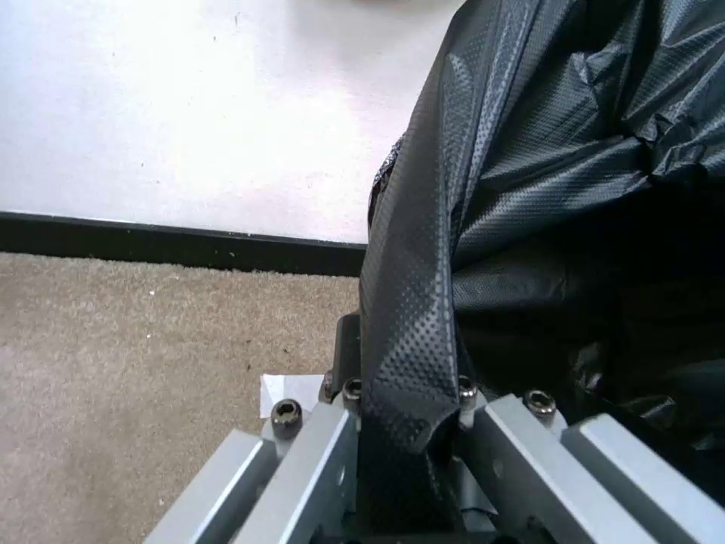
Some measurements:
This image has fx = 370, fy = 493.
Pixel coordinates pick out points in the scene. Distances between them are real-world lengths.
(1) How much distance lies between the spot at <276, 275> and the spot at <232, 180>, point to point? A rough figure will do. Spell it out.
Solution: fourteen centimetres
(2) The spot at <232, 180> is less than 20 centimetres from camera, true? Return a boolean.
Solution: false
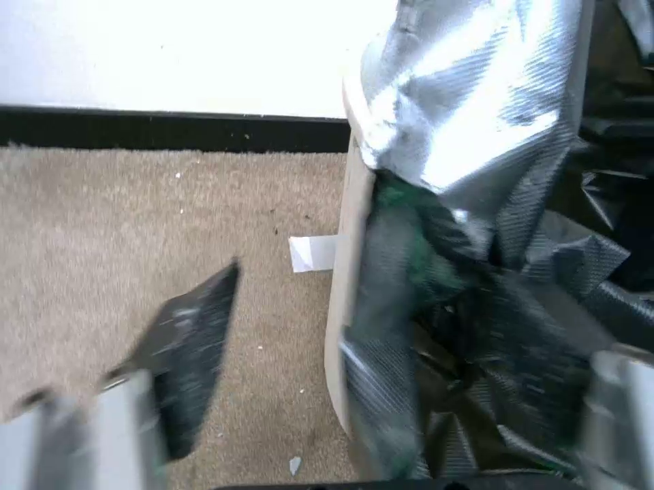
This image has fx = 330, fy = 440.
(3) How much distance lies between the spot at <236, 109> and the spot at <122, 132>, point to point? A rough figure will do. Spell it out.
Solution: eighteen centimetres
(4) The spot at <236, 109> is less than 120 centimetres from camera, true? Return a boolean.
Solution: true
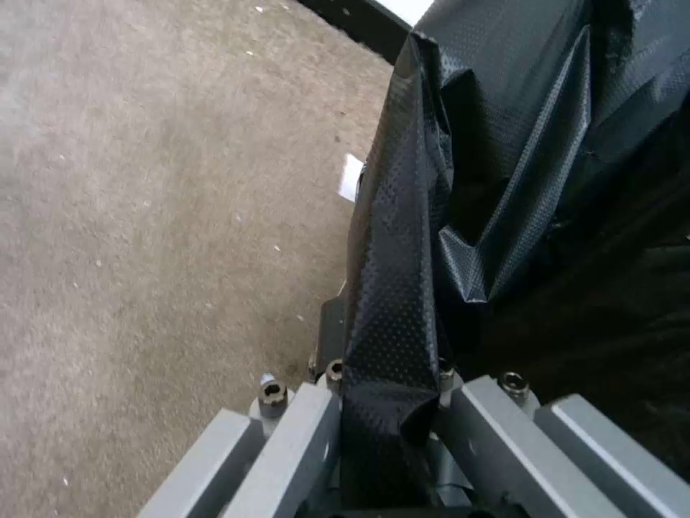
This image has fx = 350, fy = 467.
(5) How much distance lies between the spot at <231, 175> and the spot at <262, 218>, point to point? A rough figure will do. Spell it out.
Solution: five centimetres
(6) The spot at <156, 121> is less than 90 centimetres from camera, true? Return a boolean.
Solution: true
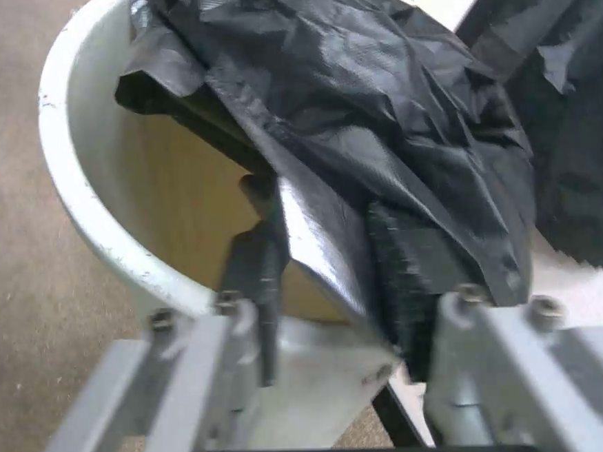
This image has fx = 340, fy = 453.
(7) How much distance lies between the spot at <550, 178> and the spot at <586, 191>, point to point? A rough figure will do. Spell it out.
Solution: four centimetres
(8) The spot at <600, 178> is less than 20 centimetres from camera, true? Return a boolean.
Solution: false
